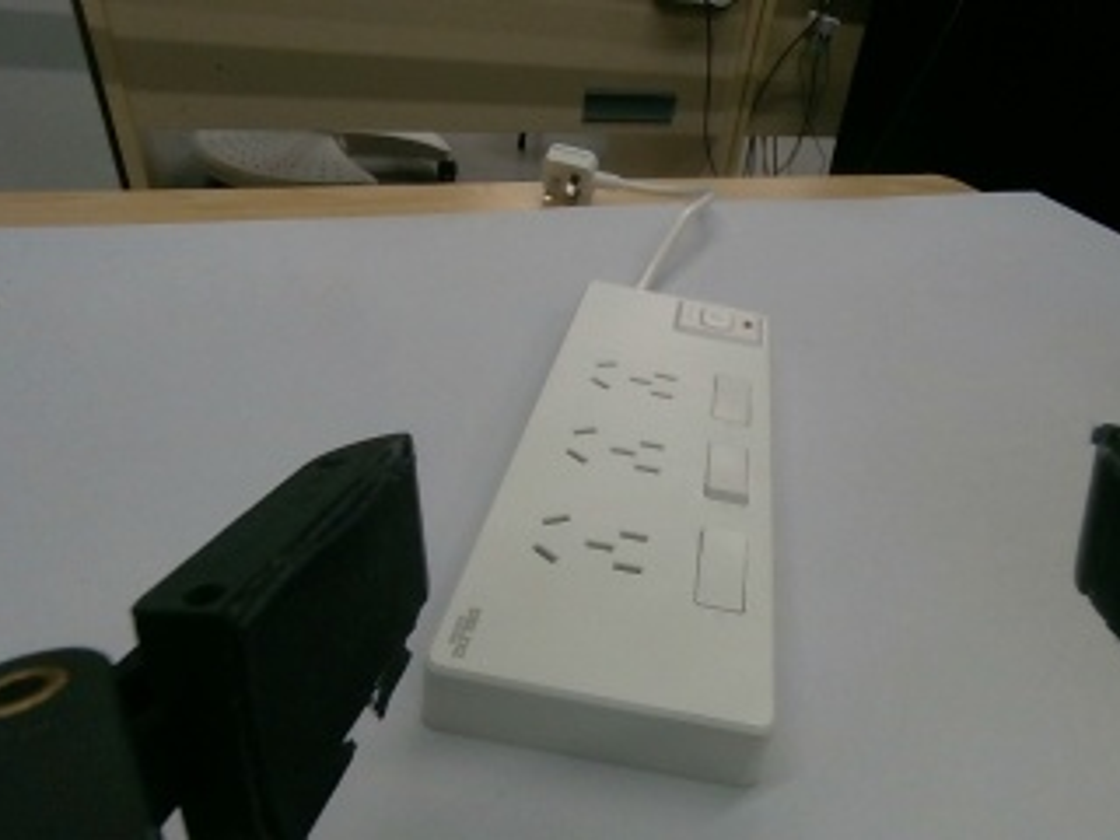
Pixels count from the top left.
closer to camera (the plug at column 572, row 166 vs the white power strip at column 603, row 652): the white power strip
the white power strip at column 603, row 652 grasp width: 83 mm
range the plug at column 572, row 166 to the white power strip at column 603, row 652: 403 mm
